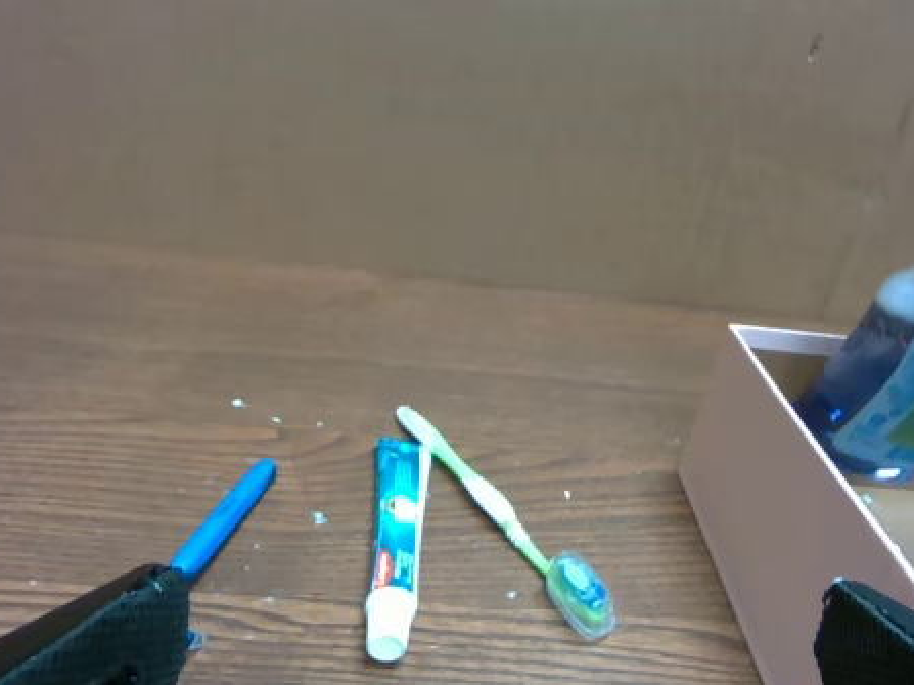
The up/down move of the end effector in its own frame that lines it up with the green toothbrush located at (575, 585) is 146 millimetres down.
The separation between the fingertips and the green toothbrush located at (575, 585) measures 215 millimetres.
